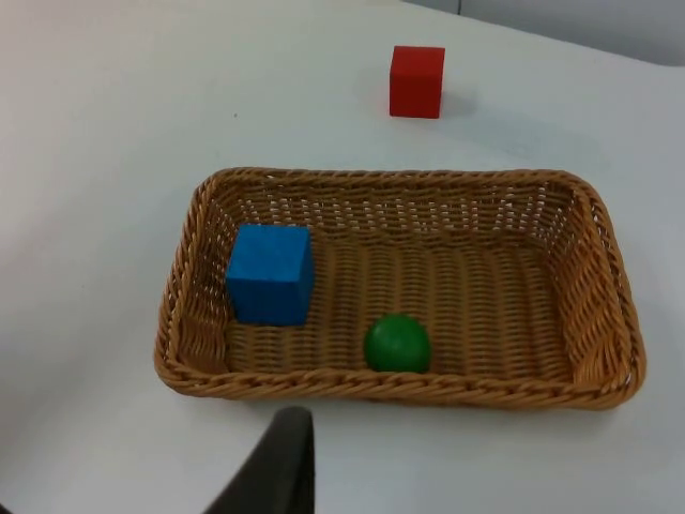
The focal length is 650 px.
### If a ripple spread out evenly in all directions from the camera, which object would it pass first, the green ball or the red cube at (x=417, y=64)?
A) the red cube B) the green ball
B

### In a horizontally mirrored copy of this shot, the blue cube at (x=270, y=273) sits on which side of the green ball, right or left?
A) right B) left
A

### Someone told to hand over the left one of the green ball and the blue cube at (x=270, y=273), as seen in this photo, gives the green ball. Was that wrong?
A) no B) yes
B

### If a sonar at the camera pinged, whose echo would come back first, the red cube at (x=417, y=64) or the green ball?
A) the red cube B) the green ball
B

